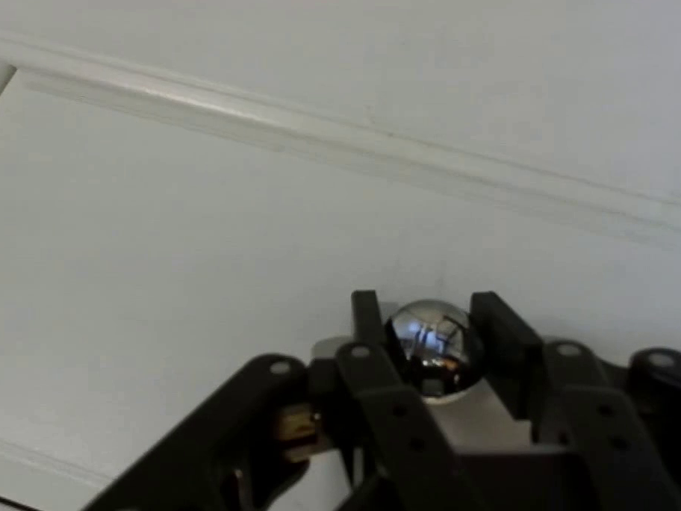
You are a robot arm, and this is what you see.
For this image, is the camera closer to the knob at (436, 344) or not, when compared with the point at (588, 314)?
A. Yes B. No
A.
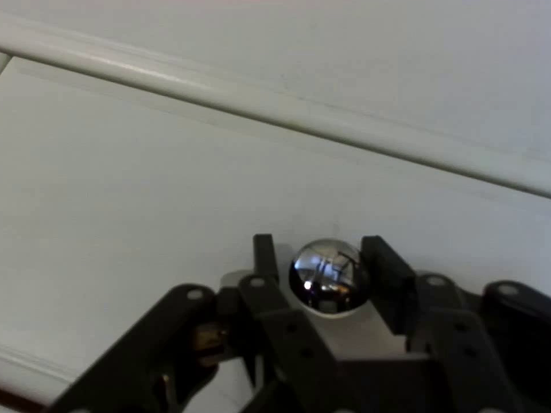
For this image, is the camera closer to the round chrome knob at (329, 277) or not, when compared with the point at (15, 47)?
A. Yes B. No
A.
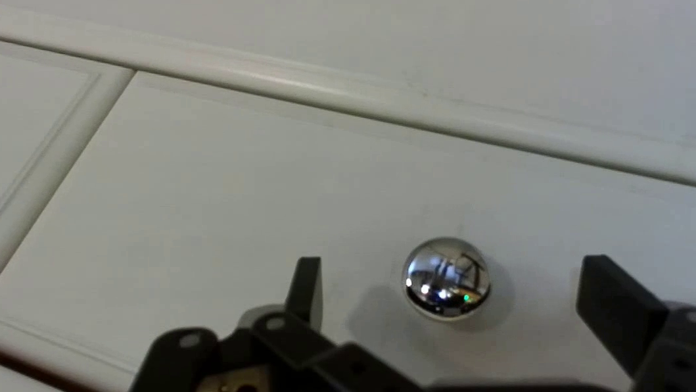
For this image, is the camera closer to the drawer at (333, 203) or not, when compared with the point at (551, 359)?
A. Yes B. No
B.
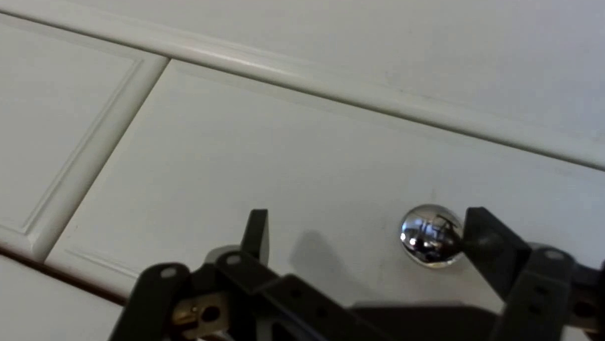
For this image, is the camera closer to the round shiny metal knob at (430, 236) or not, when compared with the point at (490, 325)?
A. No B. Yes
A.
